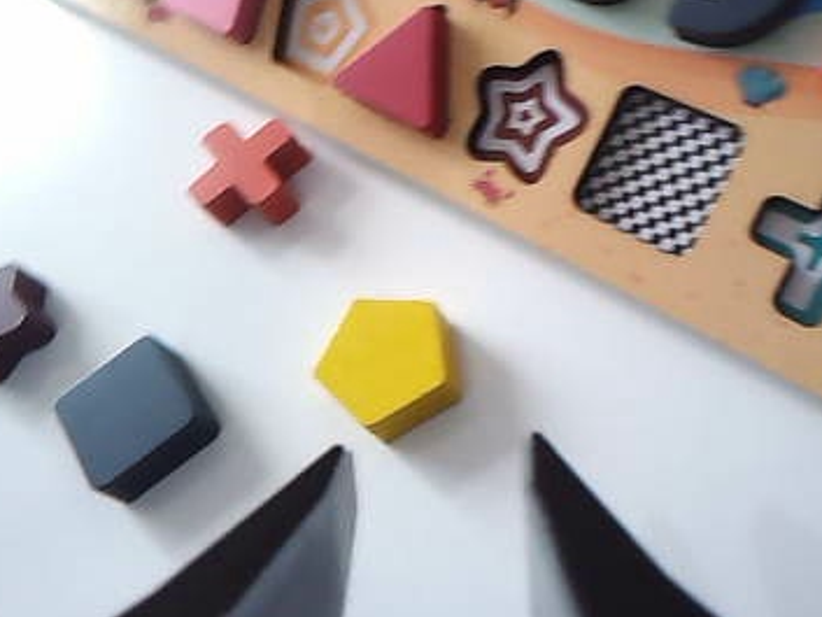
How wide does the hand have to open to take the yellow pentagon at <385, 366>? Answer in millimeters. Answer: About 34 mm, judging by the image.
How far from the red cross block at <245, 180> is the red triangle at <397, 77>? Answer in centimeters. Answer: About 5.1 cm apart.
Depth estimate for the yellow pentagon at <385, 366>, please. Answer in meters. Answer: It's about 0.251 m away.
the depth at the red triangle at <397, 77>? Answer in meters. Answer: About 0.276 m from the camera.
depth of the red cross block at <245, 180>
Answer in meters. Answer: It's 0.288 m away.
